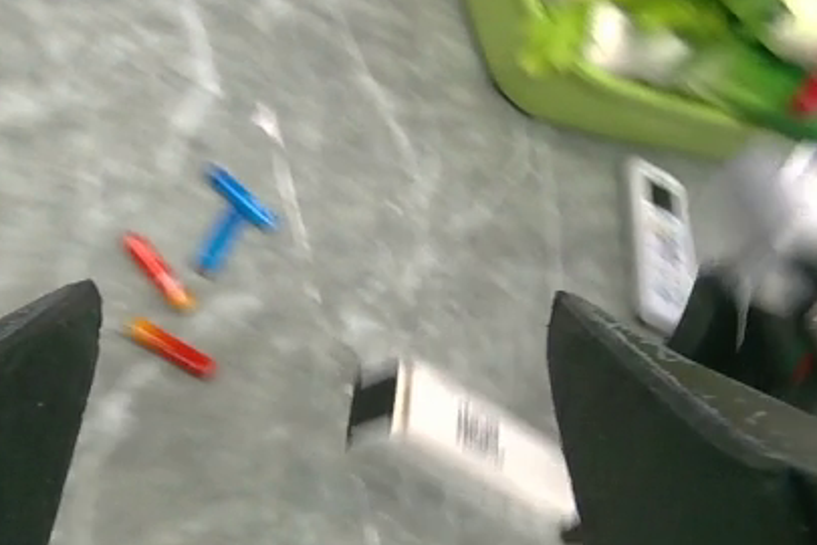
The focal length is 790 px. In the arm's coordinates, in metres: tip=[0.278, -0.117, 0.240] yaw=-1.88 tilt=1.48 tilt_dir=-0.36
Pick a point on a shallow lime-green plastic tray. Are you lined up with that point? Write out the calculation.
Shallow lime-green plastic tray: pixel (592, 101)
Going straight down, the gripper lands at: (71, 526)
Offset right in the picture ≈ 0.275 m
Offset up in the picture ≈ 0.295 m
Picture right, in the arm's axes = (cos(yaw), sin(yaw)) = (cos(-1.88), sin(-1.88)) = (-0.304, -0.953)
Picture up, in the arm's axes = (-sin(yaw), cos(yaw)) = (0.953, -0.304)
Move = offset right × picture right + offset up × picture up = 0.275 × (-0.304, -0.953) + 0.295 × (0.953, -0.304) = (0.198, -0.352) m
Target = tip + move = (0.278, -0.117) + (0.198, -0.352) = (0.476, -0.469) m
Distance to move = √(0.198² + (-0.352)²) = 0.404 m
Lined up (within 0.02 m)? 0.404 ≥ 0.02, so no
